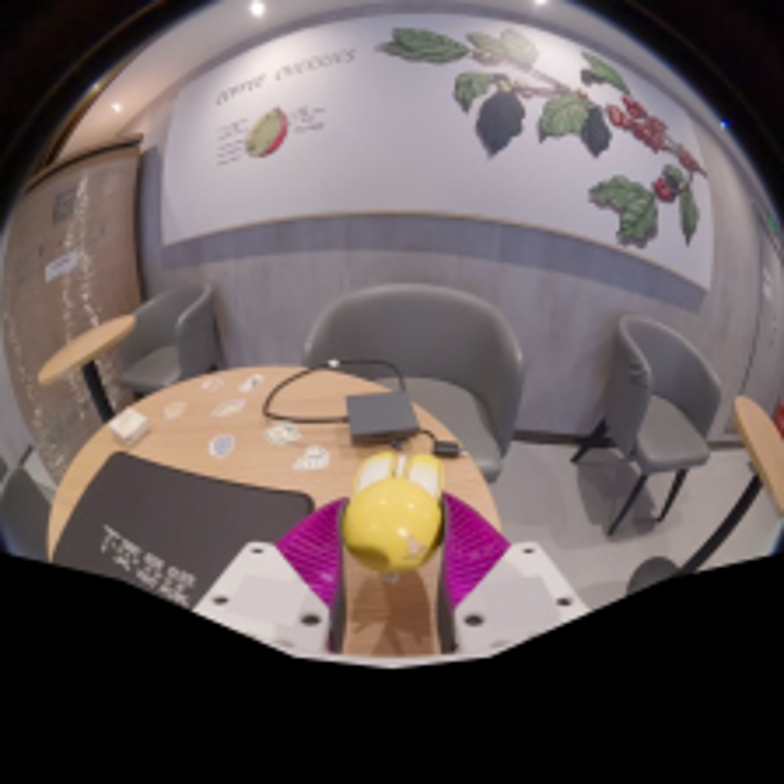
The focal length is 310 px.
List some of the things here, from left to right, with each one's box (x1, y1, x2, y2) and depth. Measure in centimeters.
round wooden table: [49, 368, 500, 658]; 16.9 cm
gray chair: [119, 284, 217, 396]; 149.5 cm
paper sticker: [164, 402, 186, 420]; 36.6 cm
paper sticker: [210, 434, 234, 458]; 31.6 cm
paper sticker: [210, 399, 245, 416]; 38.1 cm
paper sticker: [266, 424, 301, 448]; 33.9 cm
paper sticker: [294, 444, 329, 472]; 30.8 cm
gray chair: [304, 284, 525, 483]; 106.9 cm
black external drive: [346, 392, 420, 444]; 32.7 cm

